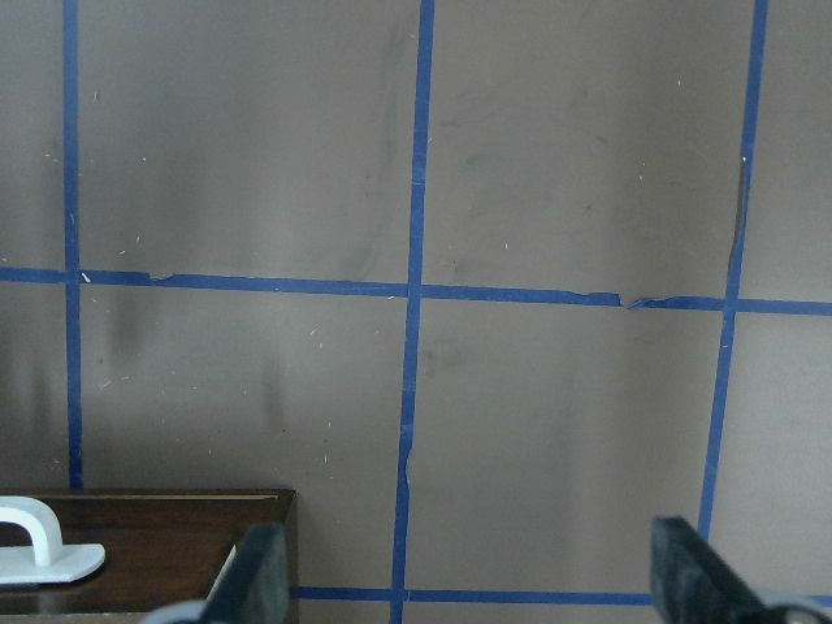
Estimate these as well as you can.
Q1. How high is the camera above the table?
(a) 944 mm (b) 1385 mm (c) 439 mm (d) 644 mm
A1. (c) 439 mm

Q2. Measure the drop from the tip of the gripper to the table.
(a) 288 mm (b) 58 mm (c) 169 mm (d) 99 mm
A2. (a) 288 mm

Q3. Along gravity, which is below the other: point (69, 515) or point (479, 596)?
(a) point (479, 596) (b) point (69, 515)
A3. (a) point (479, 596)

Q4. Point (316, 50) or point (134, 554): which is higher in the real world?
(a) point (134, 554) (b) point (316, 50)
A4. (a) point (134, 554)

